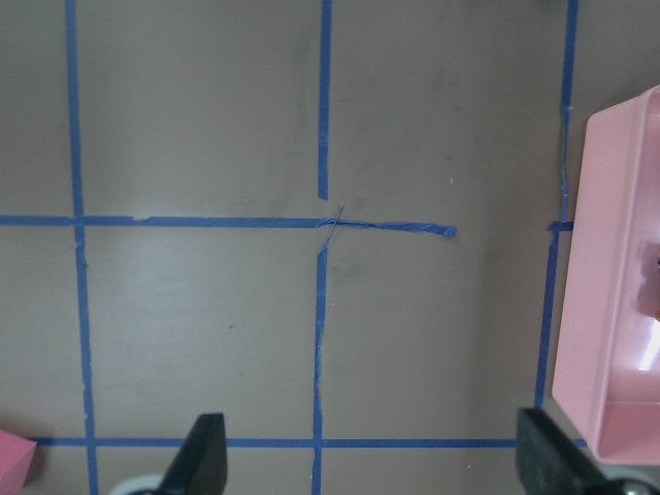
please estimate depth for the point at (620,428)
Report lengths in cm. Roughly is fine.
Roughly 48 cm.
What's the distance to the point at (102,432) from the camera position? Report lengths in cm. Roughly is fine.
Roughly 51 cm.
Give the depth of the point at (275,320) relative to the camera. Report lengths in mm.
Roughly 492 mm.
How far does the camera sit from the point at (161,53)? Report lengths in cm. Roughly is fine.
Roughly 45 cm.
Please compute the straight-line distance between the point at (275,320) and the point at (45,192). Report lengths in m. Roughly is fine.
Roughly 0.26 m.
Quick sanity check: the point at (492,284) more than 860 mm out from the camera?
No.
